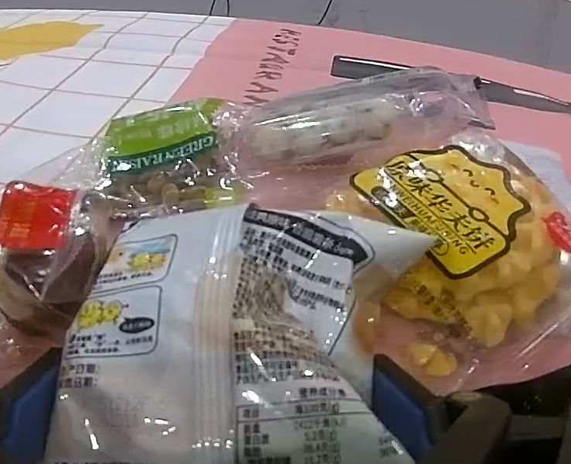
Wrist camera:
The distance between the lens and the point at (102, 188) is 21.5cm.
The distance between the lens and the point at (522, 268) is 16.9cm.
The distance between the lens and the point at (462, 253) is 16.8cm.
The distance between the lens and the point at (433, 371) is 16.6cm.
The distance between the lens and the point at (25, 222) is 14.2cm.
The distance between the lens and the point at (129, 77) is 33.1cm.
